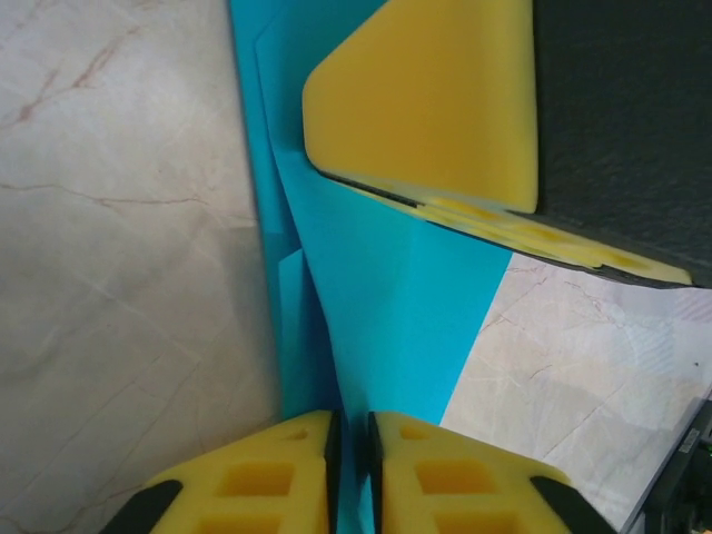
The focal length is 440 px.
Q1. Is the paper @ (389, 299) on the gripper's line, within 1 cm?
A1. Nope.

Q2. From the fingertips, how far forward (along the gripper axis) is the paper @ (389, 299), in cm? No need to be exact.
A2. Approx. 2 cm.

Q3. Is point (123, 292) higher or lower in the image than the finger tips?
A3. Higher.

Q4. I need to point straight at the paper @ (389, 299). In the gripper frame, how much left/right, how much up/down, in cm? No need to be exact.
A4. 1 cm to the right / 2 cm up.

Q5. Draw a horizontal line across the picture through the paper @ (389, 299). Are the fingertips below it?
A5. Yep.

